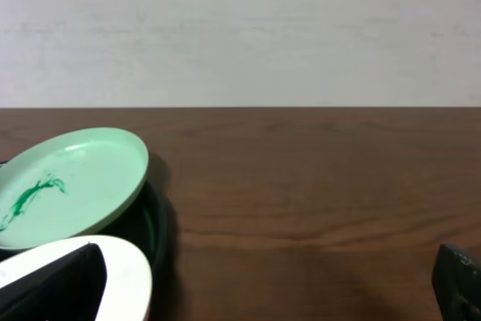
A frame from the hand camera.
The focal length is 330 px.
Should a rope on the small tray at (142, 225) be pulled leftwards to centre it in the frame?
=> no
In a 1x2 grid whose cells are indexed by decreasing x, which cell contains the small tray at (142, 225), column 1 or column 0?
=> column 1
